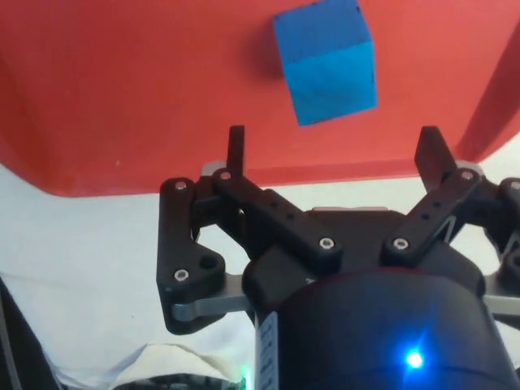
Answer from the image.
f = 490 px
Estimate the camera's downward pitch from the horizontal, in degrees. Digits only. 39
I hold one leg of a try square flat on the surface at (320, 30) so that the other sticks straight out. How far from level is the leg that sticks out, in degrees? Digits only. 6
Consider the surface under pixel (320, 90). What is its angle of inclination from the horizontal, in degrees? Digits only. 5
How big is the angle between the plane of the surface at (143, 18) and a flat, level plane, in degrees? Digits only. 3
